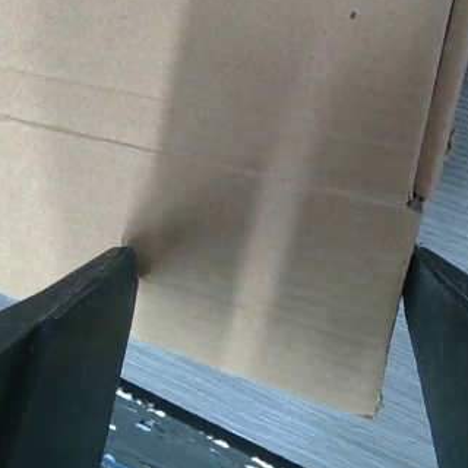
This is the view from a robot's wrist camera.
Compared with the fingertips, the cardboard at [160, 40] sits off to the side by 0.023m to the left.
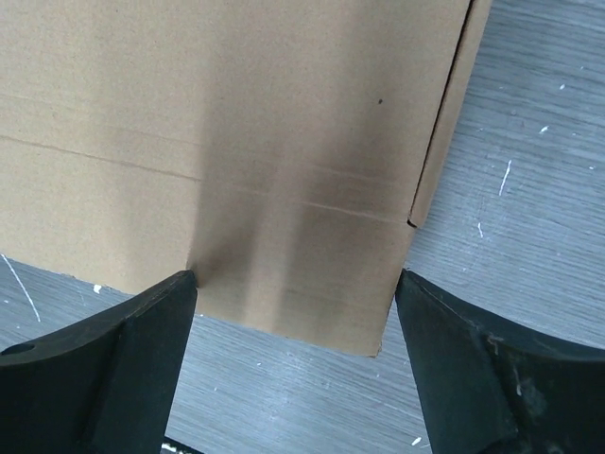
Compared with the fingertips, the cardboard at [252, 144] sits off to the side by 0.013m to the left.
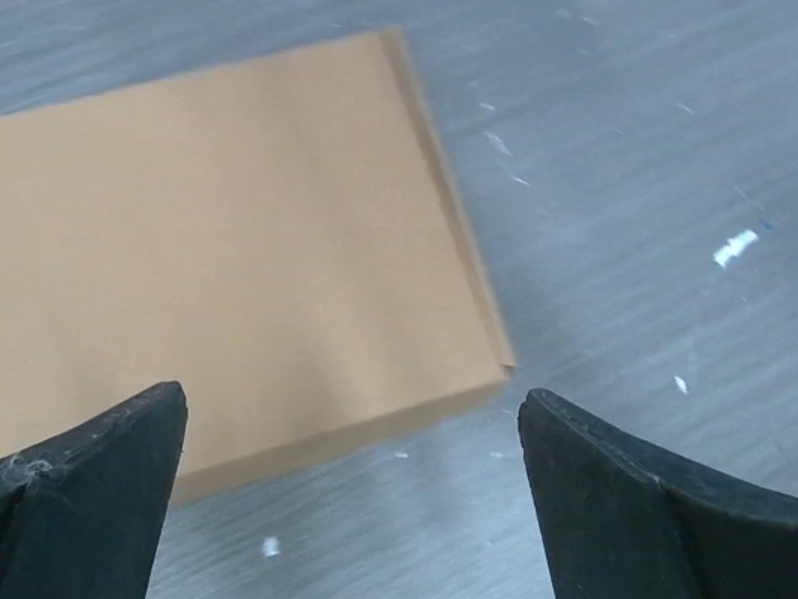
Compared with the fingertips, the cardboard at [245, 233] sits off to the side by 0.047m to the left.
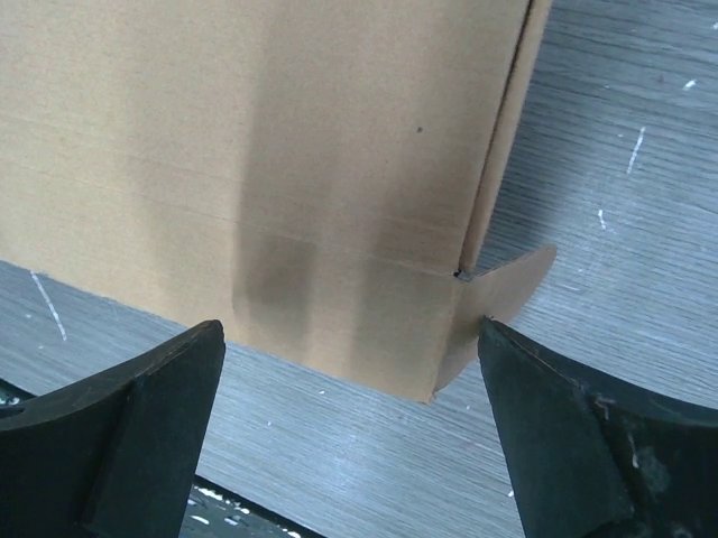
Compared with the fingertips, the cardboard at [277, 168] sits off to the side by 0.020m to the left.
